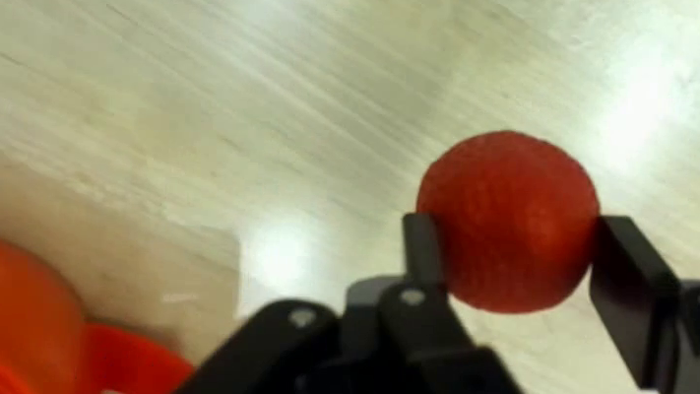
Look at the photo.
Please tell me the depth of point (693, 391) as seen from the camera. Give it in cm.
10.7

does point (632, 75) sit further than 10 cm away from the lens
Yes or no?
yes

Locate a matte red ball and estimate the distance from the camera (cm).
(510, 215), 15.4 cm

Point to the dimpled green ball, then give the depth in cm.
not in the image

